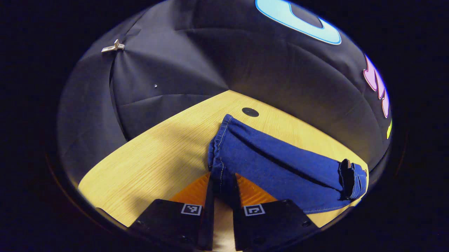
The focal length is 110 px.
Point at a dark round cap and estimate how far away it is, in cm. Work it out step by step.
Location: (250, 112)
Edges: (242, 108), (258, 116)
Span in pixels = sqrt((258 - 242)^2 + (116 - 108)^2) = 18 px
Physical span ≈ 5.3 cm
Distance from the camera = focal length * physical span / span in pixels = 110 * 5.3 / 18 = 32.4 cm
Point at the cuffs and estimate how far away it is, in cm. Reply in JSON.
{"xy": [219, 164], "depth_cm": 15.3}
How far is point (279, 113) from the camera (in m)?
0.364
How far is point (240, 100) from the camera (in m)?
0.377
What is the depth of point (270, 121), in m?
0.298
